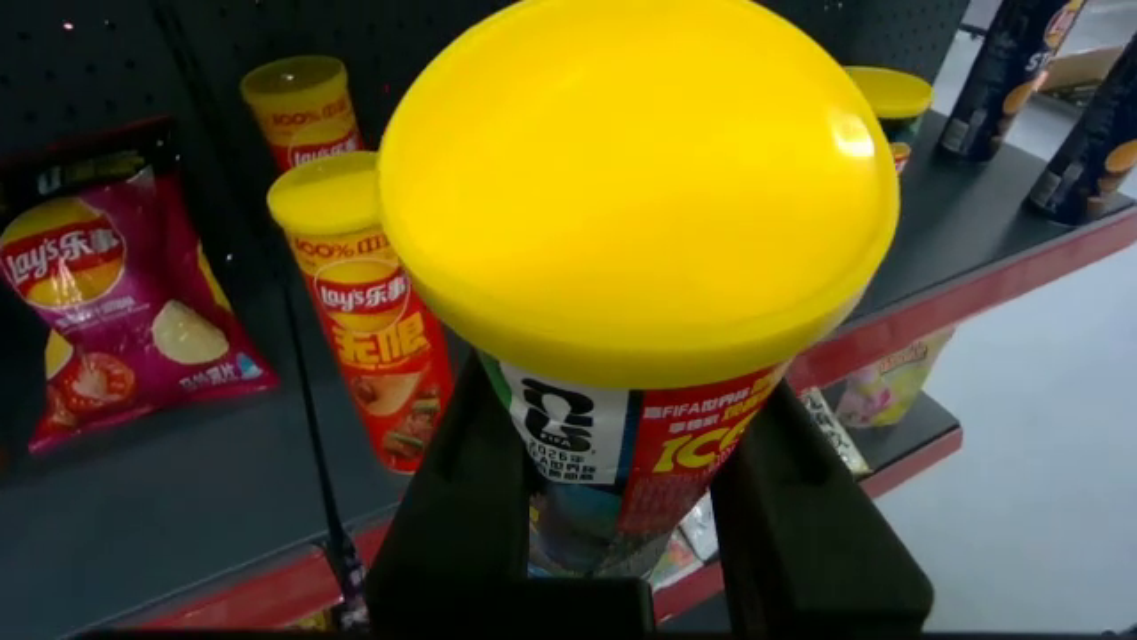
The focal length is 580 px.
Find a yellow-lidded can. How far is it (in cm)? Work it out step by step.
Position in the image: (642, 196)
Endpoints: (465, 338), (887, 155)
Size in pixels = √((887 − 465)² + (338 − 155)²) = 460 px
Physical size ≈ 5.0 cm
Depth = focal length × physical size ÷ size in pixels = 580 × 5.0 ÷ 460 = 6.3 cm
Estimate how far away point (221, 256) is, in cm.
52.5
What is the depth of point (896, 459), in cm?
89.6
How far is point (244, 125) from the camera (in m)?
0.468
